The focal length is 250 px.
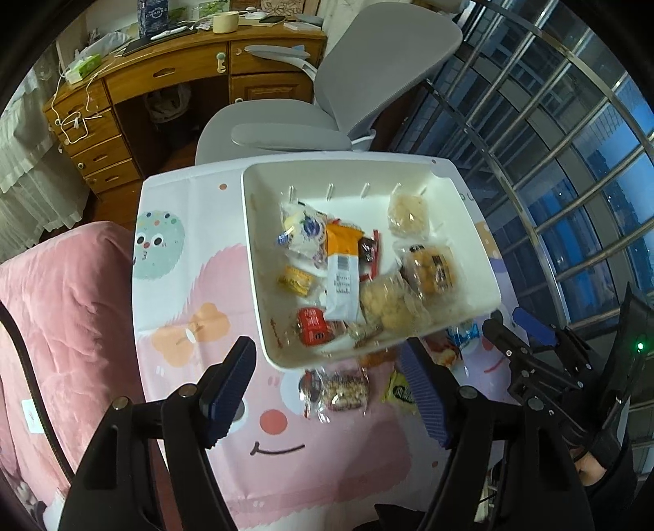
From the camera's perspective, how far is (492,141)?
1.038 m

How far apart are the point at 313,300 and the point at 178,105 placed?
1319 mm

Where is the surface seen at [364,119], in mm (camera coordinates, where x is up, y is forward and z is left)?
(350, 476, -88)

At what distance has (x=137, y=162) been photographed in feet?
2.788

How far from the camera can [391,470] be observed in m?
0.264

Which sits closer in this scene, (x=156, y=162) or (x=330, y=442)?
(x=330, y=442)

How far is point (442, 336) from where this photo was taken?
31.2 centimetres

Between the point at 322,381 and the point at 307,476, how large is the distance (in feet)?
0.442

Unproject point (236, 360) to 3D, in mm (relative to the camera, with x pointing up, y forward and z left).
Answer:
(-36, 98, 38)

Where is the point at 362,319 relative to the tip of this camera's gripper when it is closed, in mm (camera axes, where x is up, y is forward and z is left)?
(-17, 171, -45)

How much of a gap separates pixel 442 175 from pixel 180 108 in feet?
4.141

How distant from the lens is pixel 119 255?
470 millimetres

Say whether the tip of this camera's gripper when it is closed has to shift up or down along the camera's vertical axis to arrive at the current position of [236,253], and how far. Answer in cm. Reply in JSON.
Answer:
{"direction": "up", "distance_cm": 6.6}

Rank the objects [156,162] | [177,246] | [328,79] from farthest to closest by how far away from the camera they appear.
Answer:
[156,162] → [328,79] → [177,246]

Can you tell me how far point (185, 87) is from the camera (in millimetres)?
848

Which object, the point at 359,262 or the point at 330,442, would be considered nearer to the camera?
the point at 330,442

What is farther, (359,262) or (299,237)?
(359,262)

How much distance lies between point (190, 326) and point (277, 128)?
36.2 centimetres

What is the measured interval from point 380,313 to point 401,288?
1.53 inches

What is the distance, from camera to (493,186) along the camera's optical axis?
58.94 inches

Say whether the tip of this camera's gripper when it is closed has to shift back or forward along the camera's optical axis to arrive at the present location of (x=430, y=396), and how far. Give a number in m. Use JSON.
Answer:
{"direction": "back", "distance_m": 0.047}

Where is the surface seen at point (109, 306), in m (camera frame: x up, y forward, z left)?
(-0.067, 0.415, 0.494)

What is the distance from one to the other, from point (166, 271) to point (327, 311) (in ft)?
0.742

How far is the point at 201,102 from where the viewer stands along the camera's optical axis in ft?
3.244

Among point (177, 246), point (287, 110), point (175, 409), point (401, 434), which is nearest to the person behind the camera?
point (175, 409)

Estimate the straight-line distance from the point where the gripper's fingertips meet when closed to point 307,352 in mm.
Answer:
160

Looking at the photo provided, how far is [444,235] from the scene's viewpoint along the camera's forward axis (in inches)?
15.06
